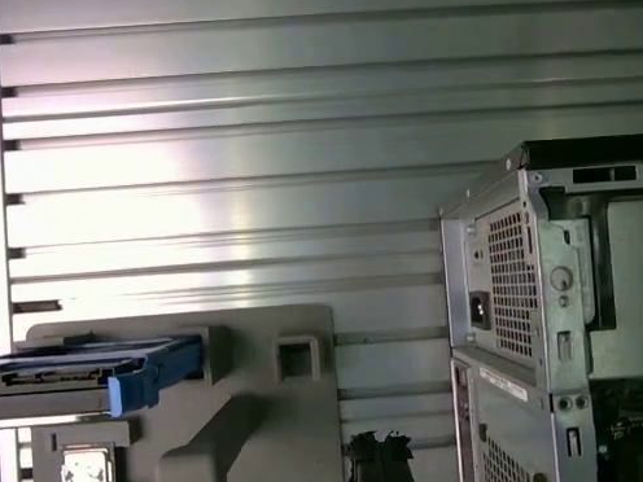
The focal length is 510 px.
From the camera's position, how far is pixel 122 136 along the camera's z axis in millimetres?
389

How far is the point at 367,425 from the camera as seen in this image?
364 millimetres

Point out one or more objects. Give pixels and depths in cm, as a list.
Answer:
- disk [61, 378]: 21.9 cm
- holder [230, 407]: 33.0 cm

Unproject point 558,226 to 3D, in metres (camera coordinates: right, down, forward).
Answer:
(0.095, -0.006, 0.202)

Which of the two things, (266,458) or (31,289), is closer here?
(266,458)

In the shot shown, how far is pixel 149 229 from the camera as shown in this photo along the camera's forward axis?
1.254ft

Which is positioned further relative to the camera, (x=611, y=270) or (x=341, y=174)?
(x=341, y=174)

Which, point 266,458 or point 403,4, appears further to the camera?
point 403,4

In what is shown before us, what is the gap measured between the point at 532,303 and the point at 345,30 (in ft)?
0.846

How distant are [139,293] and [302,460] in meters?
0.169

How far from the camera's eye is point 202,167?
385mm

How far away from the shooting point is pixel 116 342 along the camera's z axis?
35.5 centimetres

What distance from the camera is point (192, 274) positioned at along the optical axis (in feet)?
1.240

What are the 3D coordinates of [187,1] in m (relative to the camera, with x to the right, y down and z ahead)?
(-0.100, -0.179, 0.398)

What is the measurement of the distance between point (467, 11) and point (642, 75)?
0.465 ft

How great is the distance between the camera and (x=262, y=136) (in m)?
0.386

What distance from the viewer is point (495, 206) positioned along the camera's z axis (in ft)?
0.939

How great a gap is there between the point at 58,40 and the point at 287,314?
0.266 metres
